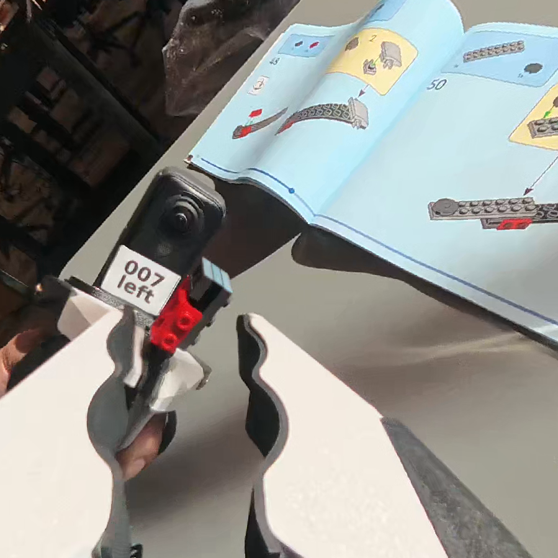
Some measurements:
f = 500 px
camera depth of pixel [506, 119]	26cm
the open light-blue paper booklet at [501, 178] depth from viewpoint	25cm
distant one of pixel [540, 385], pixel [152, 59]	pixel [152, 59]
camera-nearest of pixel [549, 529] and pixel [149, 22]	pixel [549, 529]
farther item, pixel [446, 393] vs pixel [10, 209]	pixel [10, 209]
